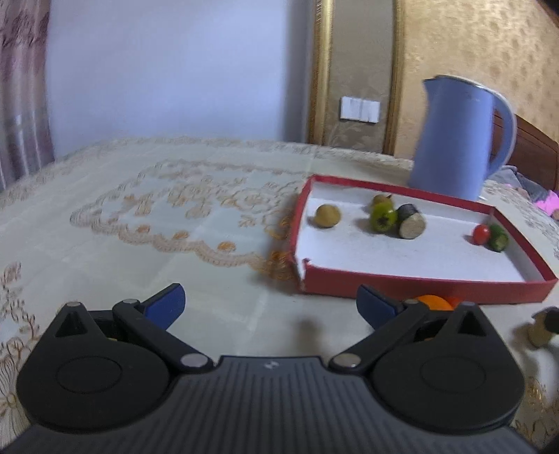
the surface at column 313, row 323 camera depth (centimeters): 17.2
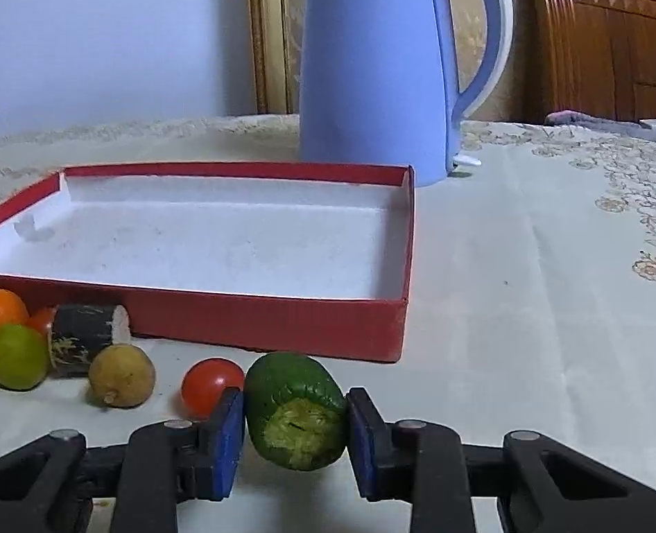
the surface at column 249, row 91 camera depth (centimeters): 114.5
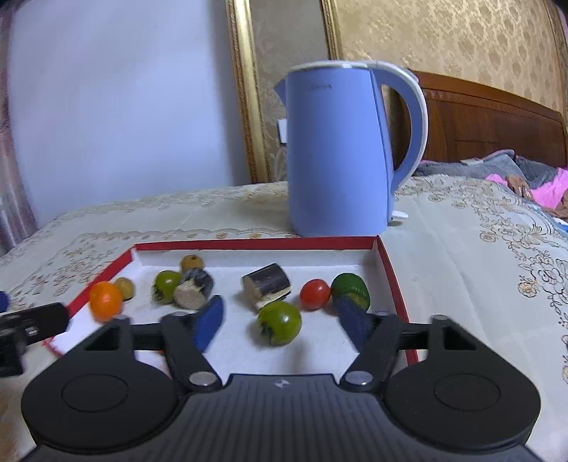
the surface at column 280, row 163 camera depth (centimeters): 97.9
